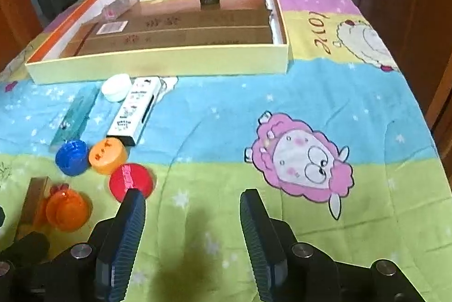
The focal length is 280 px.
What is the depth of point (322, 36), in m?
0.308
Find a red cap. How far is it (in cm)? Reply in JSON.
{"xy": [129, 176], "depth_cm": 19.1}
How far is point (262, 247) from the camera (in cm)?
7.7
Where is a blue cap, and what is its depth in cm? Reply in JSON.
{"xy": [70, 157], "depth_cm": 21.4}
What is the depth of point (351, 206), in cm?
16.2
